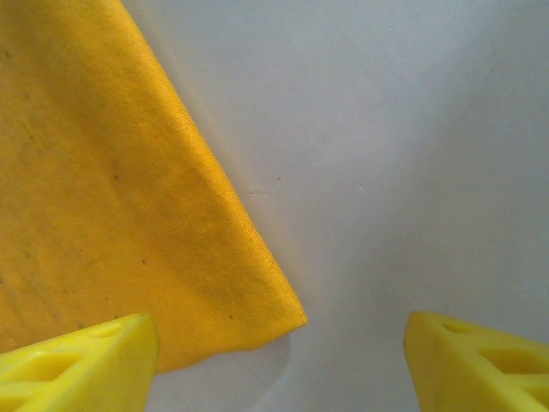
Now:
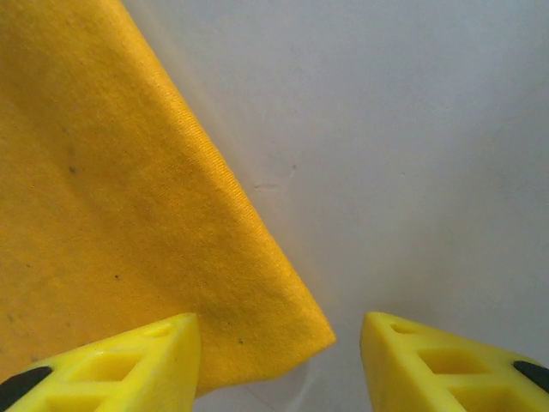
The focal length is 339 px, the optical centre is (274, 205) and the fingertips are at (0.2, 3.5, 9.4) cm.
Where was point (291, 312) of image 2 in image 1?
[270, 295]
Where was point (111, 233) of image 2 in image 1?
[141, 226]
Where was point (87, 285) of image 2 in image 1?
[122, 267]
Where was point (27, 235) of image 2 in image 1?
[82, 226]
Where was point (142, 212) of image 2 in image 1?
[163, 211]
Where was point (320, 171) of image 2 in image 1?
[298, 181]
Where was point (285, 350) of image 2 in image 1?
[264, 326]
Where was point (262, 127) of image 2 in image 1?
[254, 147]
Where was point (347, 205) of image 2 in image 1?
[319, 209]
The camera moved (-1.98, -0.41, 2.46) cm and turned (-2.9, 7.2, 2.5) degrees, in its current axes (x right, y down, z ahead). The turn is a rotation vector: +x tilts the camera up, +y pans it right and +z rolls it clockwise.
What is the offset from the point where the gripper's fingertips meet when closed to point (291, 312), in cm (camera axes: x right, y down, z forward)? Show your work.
Same point in image 1: (270, 295)
Lens distortion: small
With the camera's turn undone = (270, 295) rotated by (2.9, -7.2, -2.5) degrees = (231, 279)
Parallax in x = 231 - 291 = -60 px
Pixels from centre = 231 - 274 = -43 px
Depth = (focal length × move right - pixels from centre × move ahead) / parallax = (339 × (-1.98) - (-43) × 2.46) / (-60) = (-671.22 - (-105.78)) / (-60) = -565.44 / (-60) = 9.4 cm
Right of the camera = (x - centre x) × depth / focal length = (291 - 274) × 9.4 / 339 = 0.5 cm
Down from the camera = (y - centre y) × depth / focal length = (312 - 205) × 9.4 / 339 = 3.0 cm
Offset = (right, down, depth) - fingertips = (0.5, 3.0, 9.4) - (0.2, 3.5, 9.4) = (0.3, -0.5, 0.0) cm
Would the fingertips close on that exact spot? yes
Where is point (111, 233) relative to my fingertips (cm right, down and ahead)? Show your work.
Same point in image 1: (141, 226)
Lens distortion: small
With the camera's turn undone = (141, 226) rotated by (2.9, -7.2, -2.5) degrees = (90, 217)
Parallax in x = 90 - 111 = -21 px
Pixels from centre = 90 - 274 = -184 px
Depth = (focal length × move right - pixels from centre × move ahead) / parallax = (339 × (-1.98) - (-184) × 2.46) / (-21) = (-671.22 - (-452.64)) / (-21) = -218.58 / (-21) = 10.4 cm
Right of the camera = (x - centre x) × depth / focal length = (111 - 274) × 10.4 / 339 = -5.0 cm
Down from the camera = (y - centre y) × depth / focal length = (233 - 205) × 10.4 / 339 = 0.9 cm
Offset = (right, down, depth) - fingertips = (-5.0, 0.9, 10.4) - (0.2, 3.5, 9.4) = (-5.2, -2.6, 1.0) cm
Would the fingertips close on that exact spot? no
